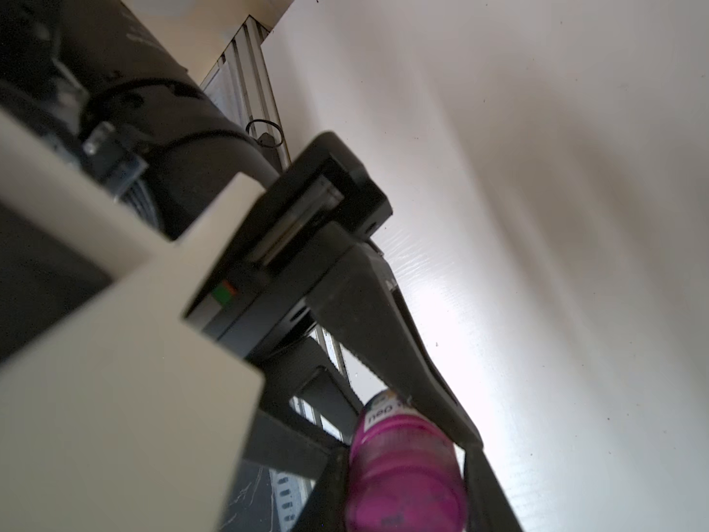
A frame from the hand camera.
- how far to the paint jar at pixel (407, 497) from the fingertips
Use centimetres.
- About 1.2 centimetres from the paint jar at pixel (407, 497).
